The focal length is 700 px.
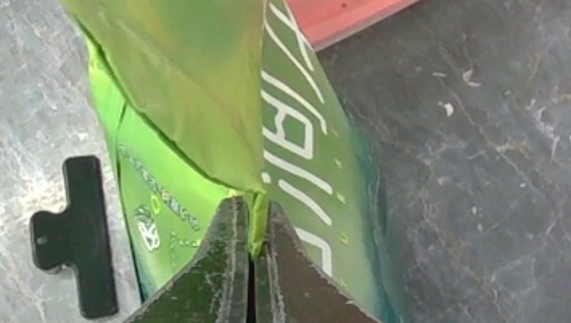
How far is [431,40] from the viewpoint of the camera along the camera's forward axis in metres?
0.45

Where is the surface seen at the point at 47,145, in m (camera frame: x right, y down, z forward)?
(-0.156, -0.011, 0.449)

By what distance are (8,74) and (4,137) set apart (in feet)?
0.14

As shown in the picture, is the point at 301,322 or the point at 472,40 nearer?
the point at 301,322

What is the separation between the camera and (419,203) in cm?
42.3

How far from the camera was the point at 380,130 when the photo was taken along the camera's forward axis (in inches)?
17.11

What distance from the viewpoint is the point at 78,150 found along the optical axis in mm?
446

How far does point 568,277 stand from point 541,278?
16mm

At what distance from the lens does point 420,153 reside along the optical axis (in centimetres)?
43.0

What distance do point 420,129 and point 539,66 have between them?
0.280ft

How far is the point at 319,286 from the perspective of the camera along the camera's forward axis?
98mm

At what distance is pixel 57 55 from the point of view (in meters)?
0.46

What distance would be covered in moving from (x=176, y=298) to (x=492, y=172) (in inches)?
14.15

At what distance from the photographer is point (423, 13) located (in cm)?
45.1

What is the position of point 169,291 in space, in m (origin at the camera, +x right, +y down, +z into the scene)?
(-0.016, 0.018, 0.096)

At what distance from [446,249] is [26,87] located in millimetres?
291

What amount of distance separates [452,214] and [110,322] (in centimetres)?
21.6

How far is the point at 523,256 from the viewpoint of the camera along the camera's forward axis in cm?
41.1

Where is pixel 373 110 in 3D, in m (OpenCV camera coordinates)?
(0.055, -0.033, 0.438)

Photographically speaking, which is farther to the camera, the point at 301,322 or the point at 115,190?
the point at 115,190
